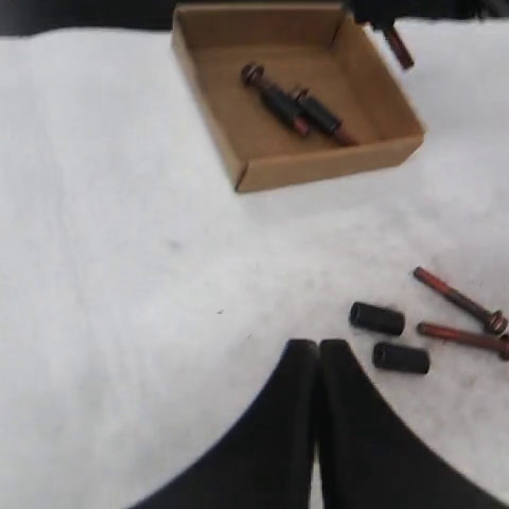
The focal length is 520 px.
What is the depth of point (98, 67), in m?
0.382
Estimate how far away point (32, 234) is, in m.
0.309
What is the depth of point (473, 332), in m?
0.387
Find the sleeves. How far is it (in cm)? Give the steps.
Position in the image: (376, 317)
Endpoints: (350, 313), (404, 325)
Apparent size = sqrt((404 - 350)**2 + (325 - 313)**2) = 55 px
Actual size ~ 3.8 cm
Distance = focal length * actual size / apparent size = 520 * 3.8 / 55 = 35.9 cm
